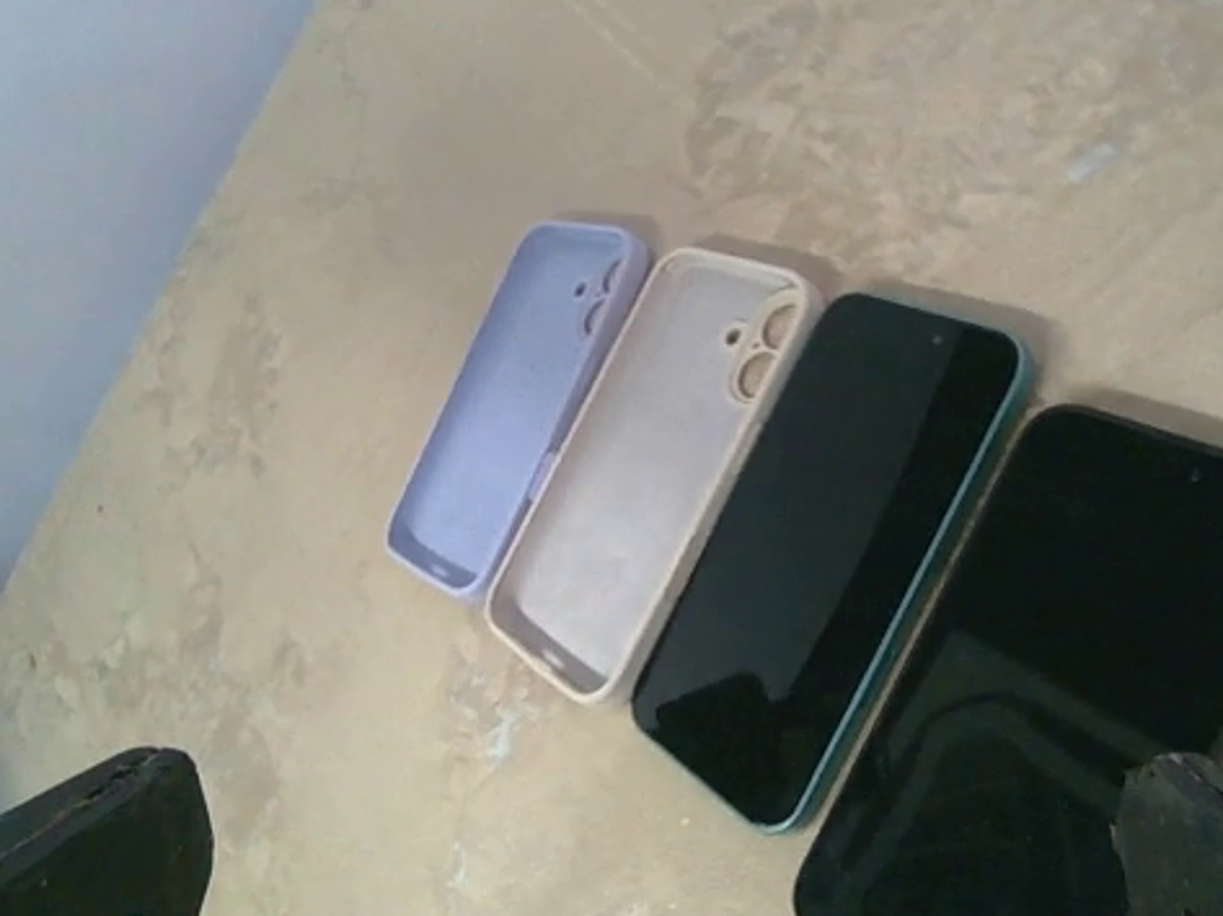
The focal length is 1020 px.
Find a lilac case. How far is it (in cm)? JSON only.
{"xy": [505, 412], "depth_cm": 40.1}
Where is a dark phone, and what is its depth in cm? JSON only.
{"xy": [1069, 720], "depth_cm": 22.4}
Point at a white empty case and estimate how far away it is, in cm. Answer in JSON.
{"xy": [655, 464], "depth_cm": 33.9}
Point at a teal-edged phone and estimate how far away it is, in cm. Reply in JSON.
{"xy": [826, 555], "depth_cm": 27.9}
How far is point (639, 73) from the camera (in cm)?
42.7
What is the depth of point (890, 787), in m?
0.246
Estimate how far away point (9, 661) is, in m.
0.679
